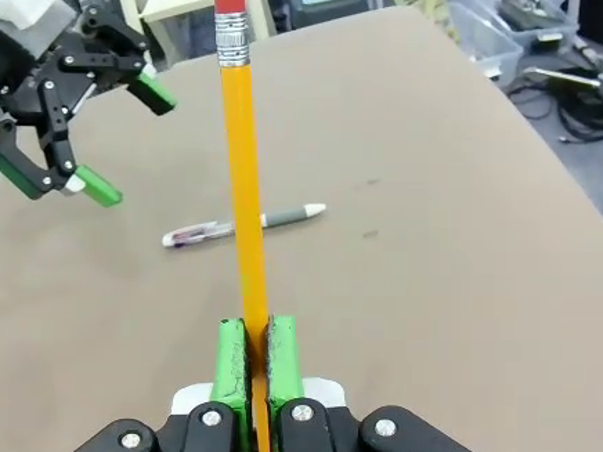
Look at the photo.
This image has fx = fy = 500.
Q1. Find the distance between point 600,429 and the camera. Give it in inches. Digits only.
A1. 10.1

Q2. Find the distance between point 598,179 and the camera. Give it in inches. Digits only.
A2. 57.5

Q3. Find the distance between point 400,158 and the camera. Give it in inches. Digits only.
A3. 17.4

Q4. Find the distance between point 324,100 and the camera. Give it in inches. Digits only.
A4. 20.4

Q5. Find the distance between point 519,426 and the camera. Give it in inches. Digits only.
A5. 10.7

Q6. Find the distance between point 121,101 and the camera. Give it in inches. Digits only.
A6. 23.8

